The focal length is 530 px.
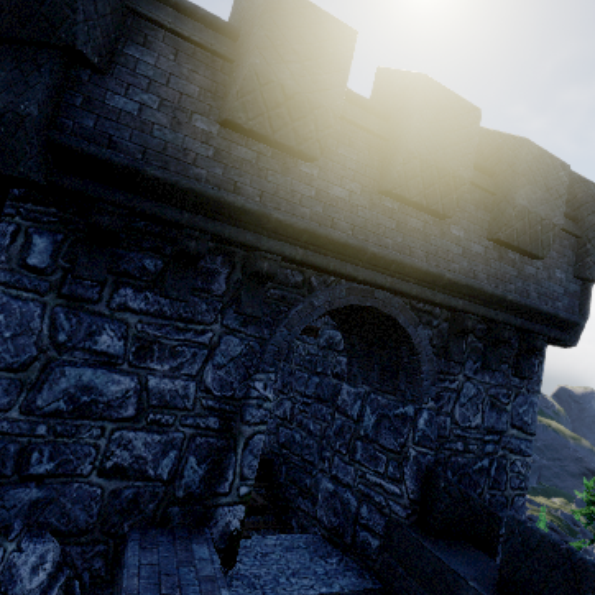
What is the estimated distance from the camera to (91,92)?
549cm

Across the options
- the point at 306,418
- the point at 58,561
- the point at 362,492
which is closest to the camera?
the point at 58,561

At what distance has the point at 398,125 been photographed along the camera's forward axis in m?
7.38

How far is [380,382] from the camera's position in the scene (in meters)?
9.67

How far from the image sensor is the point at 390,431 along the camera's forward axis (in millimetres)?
9243

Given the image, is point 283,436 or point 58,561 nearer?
point 58,561

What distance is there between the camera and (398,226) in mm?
7754

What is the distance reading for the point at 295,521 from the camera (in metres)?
13.7

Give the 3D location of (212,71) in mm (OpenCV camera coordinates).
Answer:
(-1002, -2736, 6127)

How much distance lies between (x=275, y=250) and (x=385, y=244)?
5.91 ft

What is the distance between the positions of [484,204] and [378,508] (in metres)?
5.39

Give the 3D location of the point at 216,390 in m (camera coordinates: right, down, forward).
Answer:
(-1.00, 1.14, 6.99)

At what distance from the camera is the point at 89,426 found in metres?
6.25

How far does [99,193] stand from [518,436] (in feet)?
28.5

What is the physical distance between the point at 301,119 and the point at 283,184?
0.88 meters

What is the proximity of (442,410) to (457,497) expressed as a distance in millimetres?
1394

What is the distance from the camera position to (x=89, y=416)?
624cm

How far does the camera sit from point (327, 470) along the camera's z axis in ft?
34.3

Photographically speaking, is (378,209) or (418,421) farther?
(418,421)

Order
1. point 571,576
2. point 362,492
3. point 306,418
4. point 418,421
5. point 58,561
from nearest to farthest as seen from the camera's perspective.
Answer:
point 571,576 < point 58,561 < point 418,421 < point 362,492 < point 306,418

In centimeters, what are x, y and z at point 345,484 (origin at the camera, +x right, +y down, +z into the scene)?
(93, 330, 994)

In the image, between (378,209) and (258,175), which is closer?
(258,175)

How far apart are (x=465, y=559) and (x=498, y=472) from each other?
2783 millimetres
